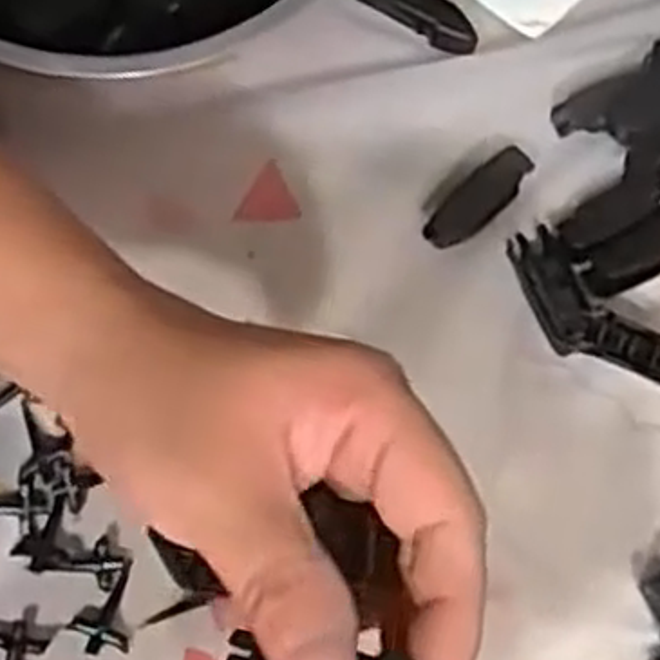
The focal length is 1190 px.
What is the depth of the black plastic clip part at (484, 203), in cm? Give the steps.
Opposite edges: (424, 239), (528, 156)
True size ≈ 5.1 cm
Apparent size = √((528 - 424)² + (239 - 156)²) = 133 px
Distance = focal length × true size / apparent size = 1190 × 5.1 / 133 = 45.6 cm
